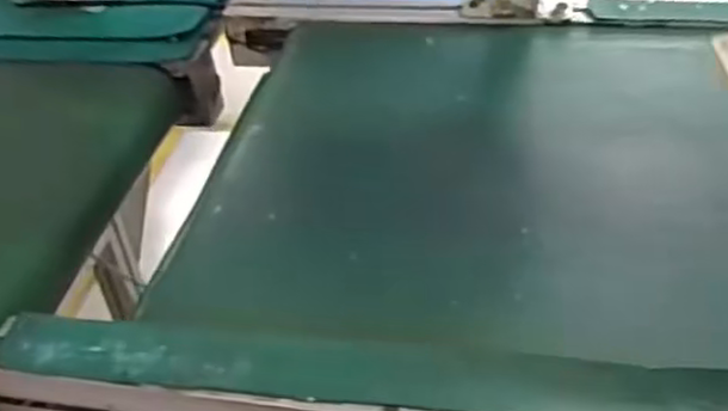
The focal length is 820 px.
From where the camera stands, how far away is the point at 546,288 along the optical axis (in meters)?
0.649

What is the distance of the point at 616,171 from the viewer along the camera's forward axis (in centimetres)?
67.2

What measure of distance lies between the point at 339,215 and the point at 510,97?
194mm

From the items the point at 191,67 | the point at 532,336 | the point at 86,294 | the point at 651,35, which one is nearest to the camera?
the point at 532,336

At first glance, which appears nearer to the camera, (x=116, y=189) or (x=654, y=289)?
(x=654, y=289)

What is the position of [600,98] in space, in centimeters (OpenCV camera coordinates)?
(20.1, -9.1, 69.3)

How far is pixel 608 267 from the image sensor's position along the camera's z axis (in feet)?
2.148

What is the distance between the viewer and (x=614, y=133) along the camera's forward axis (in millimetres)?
680

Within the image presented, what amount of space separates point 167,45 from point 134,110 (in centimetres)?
8.9

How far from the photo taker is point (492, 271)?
64.9 centimetres

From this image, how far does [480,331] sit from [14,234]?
366 millimetres

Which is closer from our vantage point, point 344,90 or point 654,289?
point 654,289

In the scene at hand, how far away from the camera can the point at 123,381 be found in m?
0.450

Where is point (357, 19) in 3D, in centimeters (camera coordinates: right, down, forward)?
(-0.6, -17.9, 78.6)

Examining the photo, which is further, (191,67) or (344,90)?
(191,67)

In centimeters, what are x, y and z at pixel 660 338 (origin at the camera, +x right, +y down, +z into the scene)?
(22.6, 10.1, 62.4)

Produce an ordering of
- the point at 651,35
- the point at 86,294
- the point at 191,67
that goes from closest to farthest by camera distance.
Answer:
the point at 651,35
the point at 191,67
the point at 86,294

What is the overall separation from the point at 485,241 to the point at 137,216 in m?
0.533

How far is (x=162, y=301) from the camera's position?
52.9 centimetres

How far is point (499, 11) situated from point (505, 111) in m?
0.109

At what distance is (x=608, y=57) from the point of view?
70.9 cm

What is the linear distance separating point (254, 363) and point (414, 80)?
34.8cm

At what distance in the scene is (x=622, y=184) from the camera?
26.34 inches
